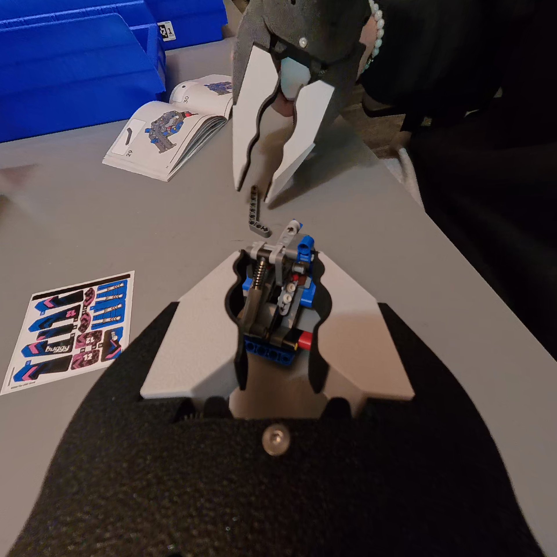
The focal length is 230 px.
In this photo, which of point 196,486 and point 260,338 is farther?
point 260,338

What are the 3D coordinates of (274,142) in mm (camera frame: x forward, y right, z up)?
(293, -5, 171)

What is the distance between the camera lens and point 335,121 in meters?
0.31

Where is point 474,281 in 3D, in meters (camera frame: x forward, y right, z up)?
(0.182, 0.153, -0.002)

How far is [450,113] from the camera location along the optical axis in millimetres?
312

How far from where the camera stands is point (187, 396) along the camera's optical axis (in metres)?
0.06

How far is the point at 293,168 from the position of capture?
20.8 cm

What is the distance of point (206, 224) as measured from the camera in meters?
0.23

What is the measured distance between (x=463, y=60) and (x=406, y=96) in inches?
2.32

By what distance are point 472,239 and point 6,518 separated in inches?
14.97

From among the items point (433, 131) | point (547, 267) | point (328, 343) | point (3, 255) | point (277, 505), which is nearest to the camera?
point (277, 505)

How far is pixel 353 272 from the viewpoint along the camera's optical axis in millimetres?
193

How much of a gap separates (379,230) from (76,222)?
0.988 feet

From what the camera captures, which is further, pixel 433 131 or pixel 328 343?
pixel 433 131

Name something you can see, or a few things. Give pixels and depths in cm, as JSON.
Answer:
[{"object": "open instruction booklet", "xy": [168, 135], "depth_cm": 28.7}, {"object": "grey table", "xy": [150, 229], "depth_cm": 23.0}, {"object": "sticker sheet", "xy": [72, 328], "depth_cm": 18.1}]

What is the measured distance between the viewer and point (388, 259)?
19.7cm

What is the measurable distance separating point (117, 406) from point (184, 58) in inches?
24.65

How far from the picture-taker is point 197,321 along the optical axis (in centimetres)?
8.5
